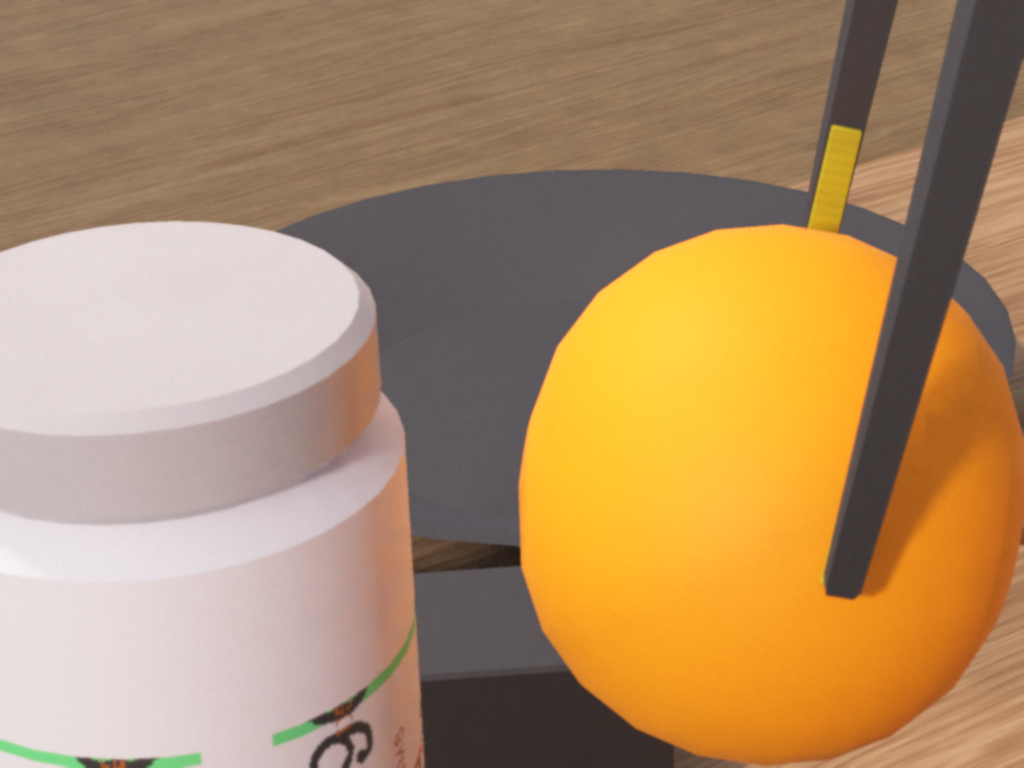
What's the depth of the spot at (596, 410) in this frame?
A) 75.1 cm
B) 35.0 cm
B
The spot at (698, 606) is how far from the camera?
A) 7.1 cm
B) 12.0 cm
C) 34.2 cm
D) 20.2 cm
C
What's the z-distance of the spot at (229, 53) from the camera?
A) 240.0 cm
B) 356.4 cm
B
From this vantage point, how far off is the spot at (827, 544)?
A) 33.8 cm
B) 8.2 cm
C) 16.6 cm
A
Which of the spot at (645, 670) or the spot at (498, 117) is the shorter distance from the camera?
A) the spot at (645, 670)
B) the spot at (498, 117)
A
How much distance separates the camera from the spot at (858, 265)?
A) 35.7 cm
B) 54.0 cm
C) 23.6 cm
A
